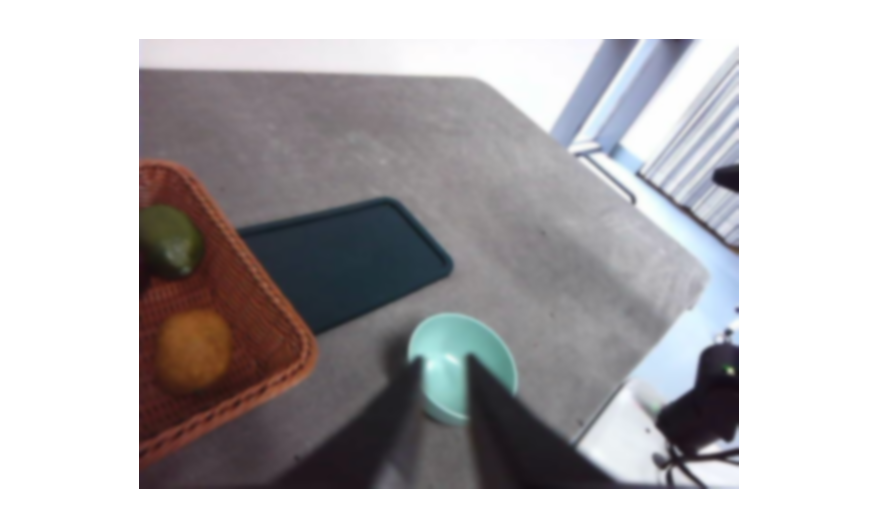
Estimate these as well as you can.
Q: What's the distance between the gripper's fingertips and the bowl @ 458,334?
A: The bowl @ 458,334 is 14.3 in away.
